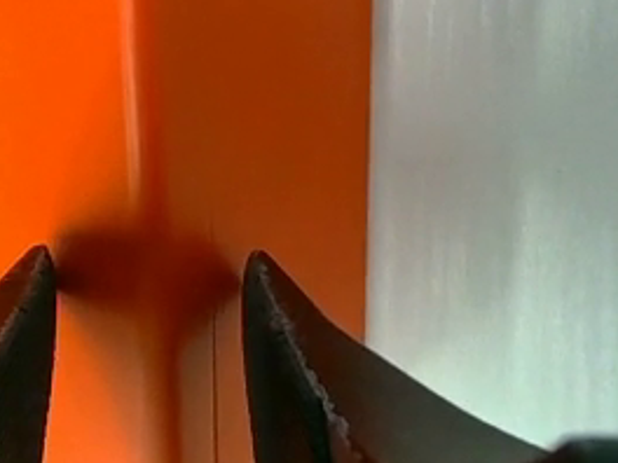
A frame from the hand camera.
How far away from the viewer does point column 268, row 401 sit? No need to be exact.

11 cm.

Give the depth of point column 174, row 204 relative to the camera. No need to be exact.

13 cm.

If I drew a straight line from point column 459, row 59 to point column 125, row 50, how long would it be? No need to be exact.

6 cm.

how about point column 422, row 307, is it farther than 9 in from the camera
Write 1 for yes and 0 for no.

0

